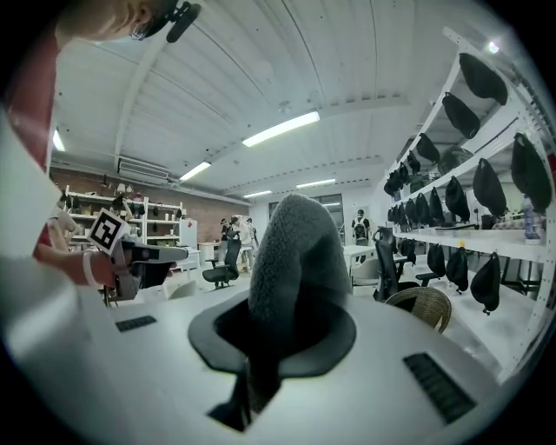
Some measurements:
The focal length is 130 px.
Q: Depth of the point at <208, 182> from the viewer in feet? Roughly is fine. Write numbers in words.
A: Fourteen feet.
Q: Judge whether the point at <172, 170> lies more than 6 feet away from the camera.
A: Yep.
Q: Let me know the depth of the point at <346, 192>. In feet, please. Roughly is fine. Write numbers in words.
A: Fourteen feet.
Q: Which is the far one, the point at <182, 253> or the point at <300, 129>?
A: The point at <300, 129>.
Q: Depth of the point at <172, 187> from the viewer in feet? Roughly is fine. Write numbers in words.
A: Eleven feet.
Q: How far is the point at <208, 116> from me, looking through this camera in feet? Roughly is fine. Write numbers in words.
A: Five feet.
